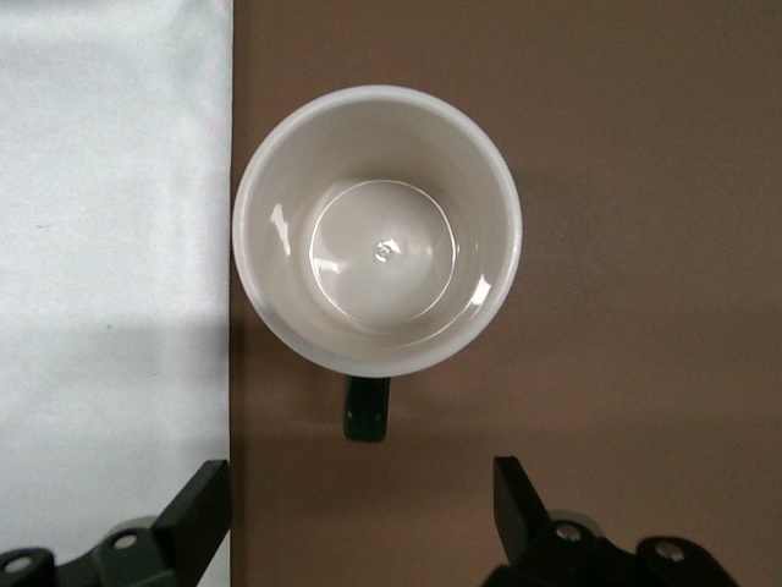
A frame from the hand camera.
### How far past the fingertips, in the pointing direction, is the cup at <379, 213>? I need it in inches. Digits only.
3.3

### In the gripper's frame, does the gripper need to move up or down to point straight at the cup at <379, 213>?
up

